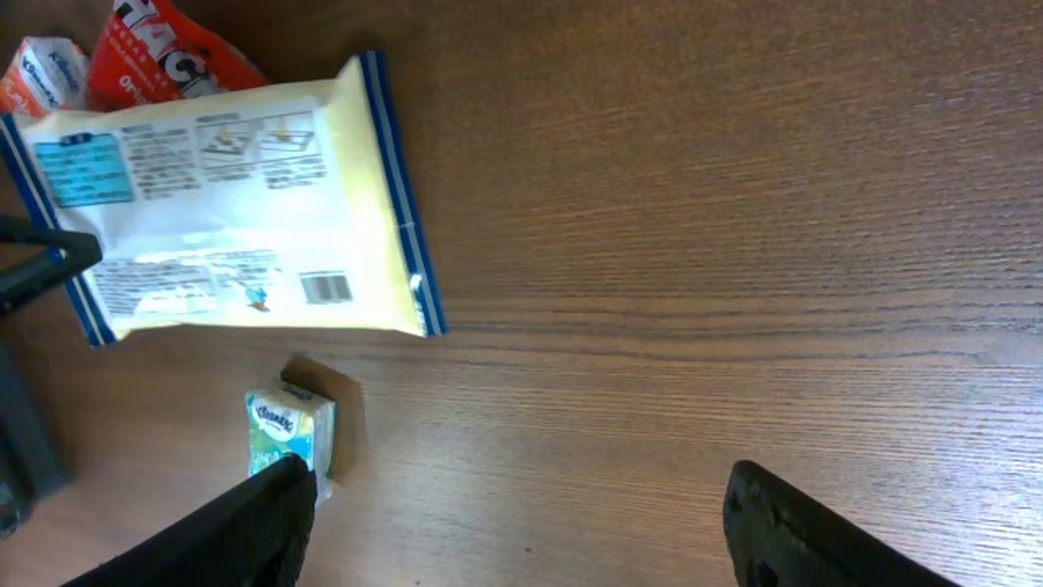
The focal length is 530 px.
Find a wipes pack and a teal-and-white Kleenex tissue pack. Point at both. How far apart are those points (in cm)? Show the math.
Wipes pack: pixel (237, 193), depth ≈ 26.0 cm
Teal-and-white Kleenex tissue pack: pixel (290, 414), depth ≈ 31.7 cm
Offset across the image ≈ 12.3 cm
Depth offset = 31.7 - 26.0 = 5.7 cm
Straight-line distance = √(offset across the image² + depth offset²) = √(12.3² + 5.7²) = 13.6 cm
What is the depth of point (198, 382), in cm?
39.4
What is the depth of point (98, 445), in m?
0.50
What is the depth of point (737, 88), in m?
0.19
